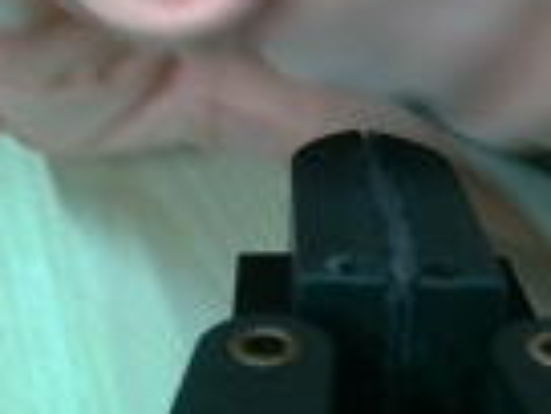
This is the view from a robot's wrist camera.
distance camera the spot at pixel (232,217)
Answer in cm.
14.7
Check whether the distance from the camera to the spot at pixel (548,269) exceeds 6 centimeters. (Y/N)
Y
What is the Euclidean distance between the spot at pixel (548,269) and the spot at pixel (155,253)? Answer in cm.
6.3
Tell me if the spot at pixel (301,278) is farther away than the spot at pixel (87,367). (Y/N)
N
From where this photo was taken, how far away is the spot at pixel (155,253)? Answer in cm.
14.7
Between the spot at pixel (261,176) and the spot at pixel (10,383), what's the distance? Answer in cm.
5.3
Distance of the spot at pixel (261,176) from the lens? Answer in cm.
14.8
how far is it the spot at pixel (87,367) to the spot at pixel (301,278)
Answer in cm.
7.8
